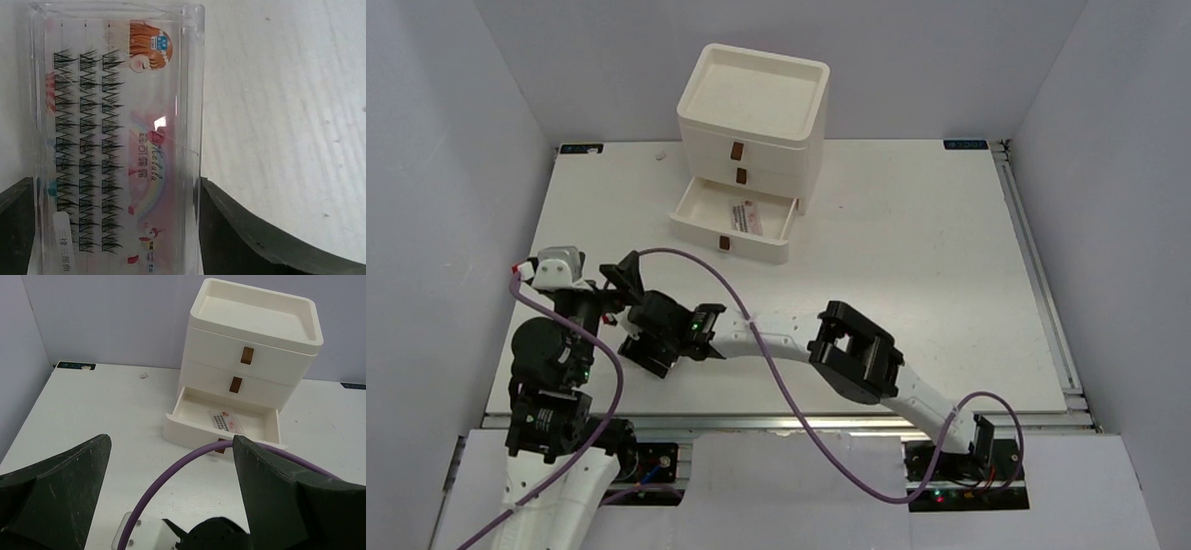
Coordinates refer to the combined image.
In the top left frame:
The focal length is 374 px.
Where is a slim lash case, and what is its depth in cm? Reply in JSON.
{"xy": [115, 104], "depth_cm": 13.9}
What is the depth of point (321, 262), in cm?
7.0
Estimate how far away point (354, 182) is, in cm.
15.4
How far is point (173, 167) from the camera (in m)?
0.145
